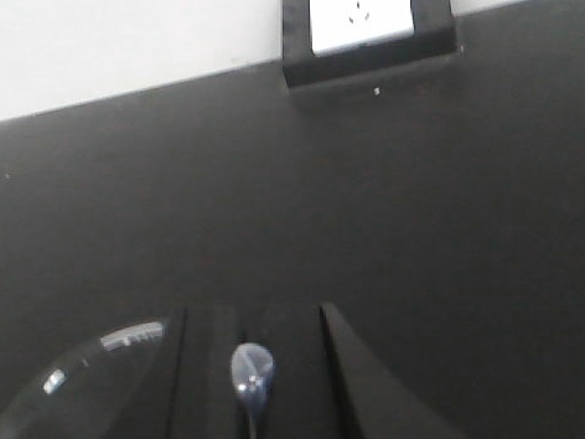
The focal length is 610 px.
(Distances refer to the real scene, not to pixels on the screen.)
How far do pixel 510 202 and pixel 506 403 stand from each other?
0.435ft

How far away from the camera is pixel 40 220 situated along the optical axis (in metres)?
0.502

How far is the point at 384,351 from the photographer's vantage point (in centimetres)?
28.3

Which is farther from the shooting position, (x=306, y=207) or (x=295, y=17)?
(x=295, y=17)

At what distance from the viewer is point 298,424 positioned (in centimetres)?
8.0

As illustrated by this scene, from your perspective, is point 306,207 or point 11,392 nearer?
point 11,392

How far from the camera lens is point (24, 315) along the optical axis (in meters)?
0.401

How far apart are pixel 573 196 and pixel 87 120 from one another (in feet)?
1.661

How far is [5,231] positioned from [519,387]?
421 millimetres

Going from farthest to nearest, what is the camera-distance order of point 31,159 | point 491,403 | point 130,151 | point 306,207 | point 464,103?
point 31,159, point 130,151, point 464,103, point 306,207, point 491,403

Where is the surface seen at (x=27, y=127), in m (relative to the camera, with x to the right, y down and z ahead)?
(-0.312, -0.109, 0.695)

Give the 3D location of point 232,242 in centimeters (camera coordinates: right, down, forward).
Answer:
(-4.0, 1.5, 39.9)

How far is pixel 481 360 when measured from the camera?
265 mm

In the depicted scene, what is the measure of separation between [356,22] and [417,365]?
1.152 feet

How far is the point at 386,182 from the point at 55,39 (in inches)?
17.75

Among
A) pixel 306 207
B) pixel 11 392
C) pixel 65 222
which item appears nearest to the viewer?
pixel 11 392

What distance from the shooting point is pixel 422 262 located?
326 millimetres

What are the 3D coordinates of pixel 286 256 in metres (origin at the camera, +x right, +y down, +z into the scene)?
(-0.003, 0.022, 0.368)

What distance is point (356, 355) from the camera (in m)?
0.099

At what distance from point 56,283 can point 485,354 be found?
0.953ft

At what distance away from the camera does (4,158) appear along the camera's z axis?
0.638 meters

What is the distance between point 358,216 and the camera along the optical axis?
0.377m

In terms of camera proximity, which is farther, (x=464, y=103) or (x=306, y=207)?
(x=464, y=103)
